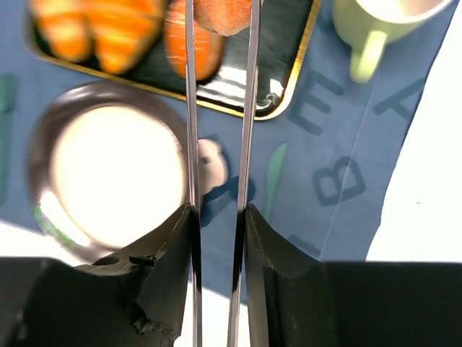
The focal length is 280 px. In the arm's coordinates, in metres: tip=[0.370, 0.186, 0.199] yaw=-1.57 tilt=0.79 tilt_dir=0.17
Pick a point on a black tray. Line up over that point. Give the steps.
Black tray: pixel (289, 43)
Where the gripper would land: (252, 175)
Gap right in the image ≈ 0.039 m
Gap up in the image ≈ 0.142 m
Image right, in the arm's axes = (cos(yaw), sin(yaw)) = (cos(-1.57), sin(-1.57)) = (0.001, -1.000)
Image up, in the arm's axes = (-sin(yaw), cos(yaw)) = (1.000, 0.001)
Move = gap right * image right + gap up * image up = 0.039 * (0.001, -1.000) + 0.142 * (1.000, 0.001) = (0.142, -0.039) m
Goal = tip + move = (0.370, 0.186) + (0.142, -0.039) = (0.512, 0.147) m
Distance to move = sqrt(0.142^2 + (-0.039)^2) = 0.147 m
Lined up already (within 0.02 m)? 0.147 >= 0.02, so no
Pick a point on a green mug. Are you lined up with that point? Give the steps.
Green mug: pixel (375, 18)
Where the gripper would land: (252, 175)
Gap right in the image ≈ 0.097 m
Gap up in the image ≈ 0.126 m
Image right, in the arm's axes = (cos(yaw), sin(yaw)) = (cos(-1.57), sin(-1.57)) = (0.001, -1.000)
Image up, in the arm's axes = (-sin(yaw), cos(yaw)) = (1.000, 0.001)
Move = gap right * image right + gap up * image up = 0.097 * (0.001, -1.000) + 0.126 * (1.000, 0.001) = (0.126, -0.097) m
Goal = tip + move = (0.370, 0.186) + (0.126, -0.097) = (0.496, 0.089) m
Distance to move = sqrt(0.126^2 + (-0.097)^2) = 0.159 m
Lined up (within 0.02 m)? 0.159 >= 0.02, so no
